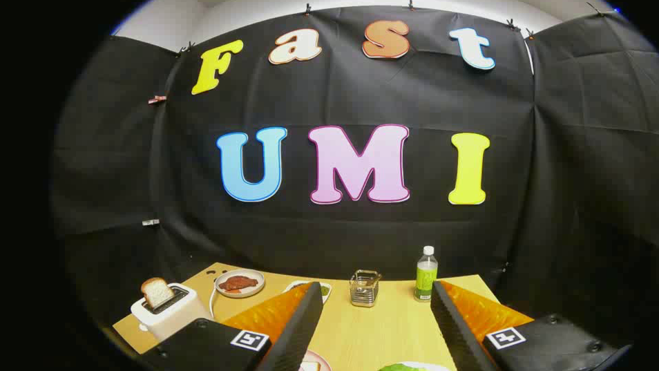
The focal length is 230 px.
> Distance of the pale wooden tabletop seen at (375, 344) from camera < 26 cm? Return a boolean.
false
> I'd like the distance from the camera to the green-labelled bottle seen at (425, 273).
54.3 cm
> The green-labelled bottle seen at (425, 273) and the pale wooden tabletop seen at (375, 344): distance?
26.7 cm
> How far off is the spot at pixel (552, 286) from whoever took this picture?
47.0 cm
